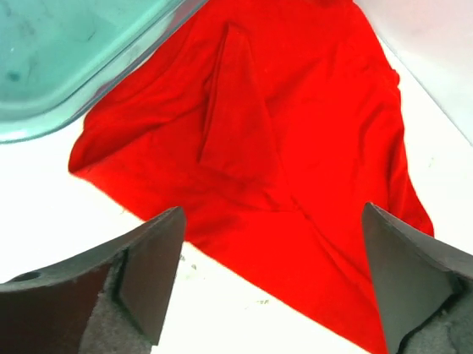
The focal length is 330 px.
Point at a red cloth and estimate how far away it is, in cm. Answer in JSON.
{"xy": [260, 123], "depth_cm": 38.4}
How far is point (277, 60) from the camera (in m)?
0.40
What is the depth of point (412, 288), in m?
0.10
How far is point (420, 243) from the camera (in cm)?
9.8
